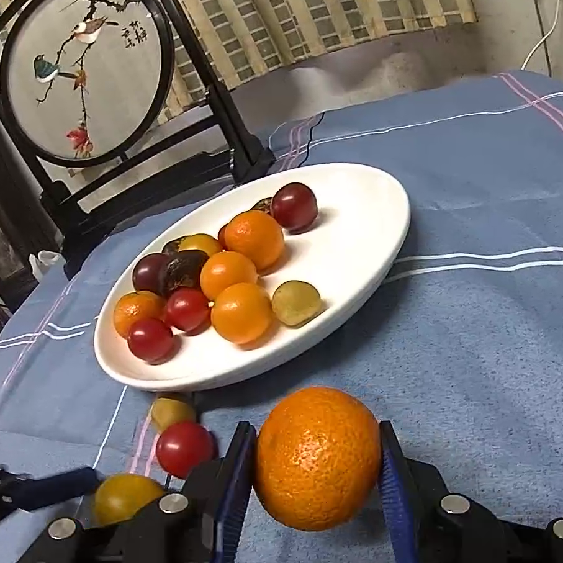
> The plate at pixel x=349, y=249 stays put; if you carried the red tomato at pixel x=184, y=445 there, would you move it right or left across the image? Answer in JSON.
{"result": "right"}
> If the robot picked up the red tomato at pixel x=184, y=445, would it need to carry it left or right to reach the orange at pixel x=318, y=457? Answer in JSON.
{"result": "right"}
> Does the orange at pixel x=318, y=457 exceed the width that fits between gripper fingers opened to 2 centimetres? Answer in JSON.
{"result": true}
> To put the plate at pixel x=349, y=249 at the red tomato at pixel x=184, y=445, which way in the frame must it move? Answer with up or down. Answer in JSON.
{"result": "down"}
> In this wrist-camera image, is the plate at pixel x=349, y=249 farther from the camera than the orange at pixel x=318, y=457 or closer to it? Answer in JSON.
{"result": "farther"}
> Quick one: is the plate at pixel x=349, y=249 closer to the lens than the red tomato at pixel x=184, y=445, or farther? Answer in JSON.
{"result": "farther"}
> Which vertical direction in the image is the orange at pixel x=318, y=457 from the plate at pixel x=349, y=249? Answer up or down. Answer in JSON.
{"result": "down"}
